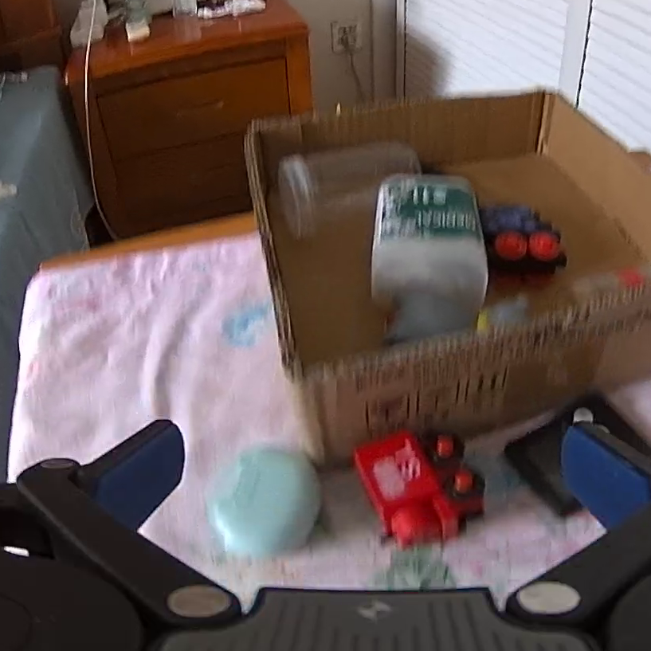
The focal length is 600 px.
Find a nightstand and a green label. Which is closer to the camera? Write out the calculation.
Nightstand: at (174, 101), depth: about 104.9 cm
Green label: at (421, 209), depth: about 34.7 cm
Comparison: 34.7 < 104.9
Closer to the camera: green label
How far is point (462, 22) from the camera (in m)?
1.17
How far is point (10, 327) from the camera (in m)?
0.55
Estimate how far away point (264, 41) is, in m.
1.04
